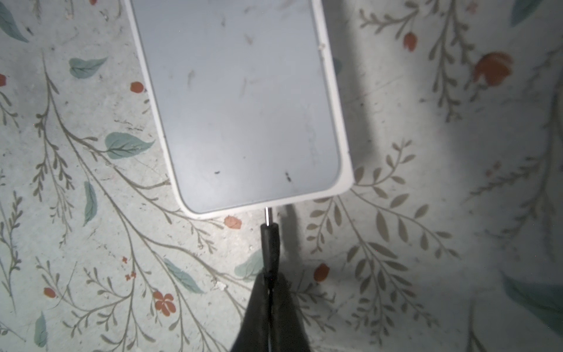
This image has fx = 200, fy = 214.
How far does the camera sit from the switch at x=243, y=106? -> 7.3 cm
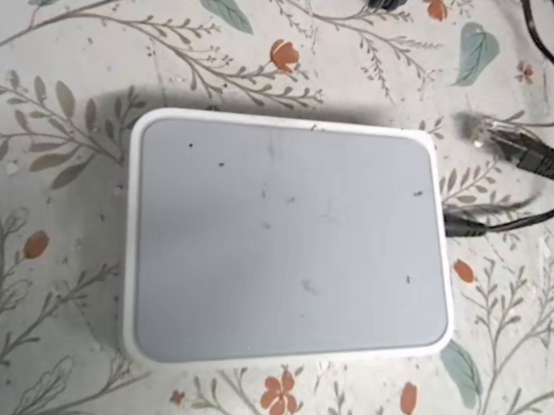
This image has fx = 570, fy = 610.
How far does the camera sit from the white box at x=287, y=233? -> 17.7 cm
